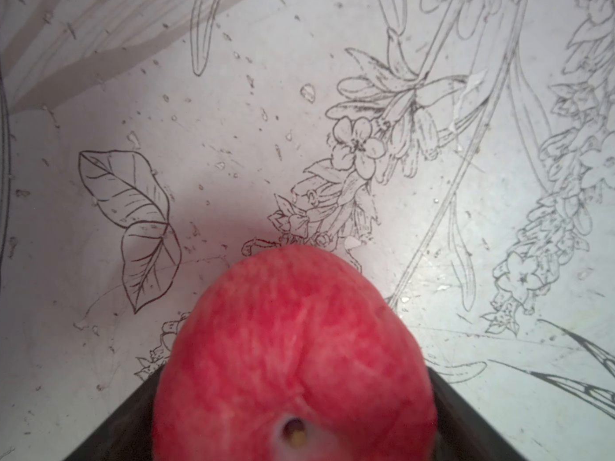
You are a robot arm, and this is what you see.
Q: Quick one: depth of the bare red apple located at <290, 358>? Round it.
A: 0.06m
Q: Checking: how far is the bare red apple located at <290, 358> from the spot at pixel <236, 163>? Round it.
A: 0.08m
Q: What's the depth of the spot at pixel <269, 76> in this frame? Round it.
A: 0.11m
Q: Which is nearer to the camera, would you say: the spot at pixel <161, 403> or the spot at pixel <379, 159>?
A: The spot at pixel <161, 403>
Q: How far does the camera sit from the spot at pixel <42, 385>? Round it.
A: 0.13m
Q: From the camera, how far is the spot at pixel <351, 208>? Round it.
A: 0.12m
Q: What distance is the spot at pixel <236, 163> from the camera at? Round it.
A: 0.12m
Q: Could you estimate how far the spot at pixel <323, 185> is from the camera? Round it.
A: 0.12m
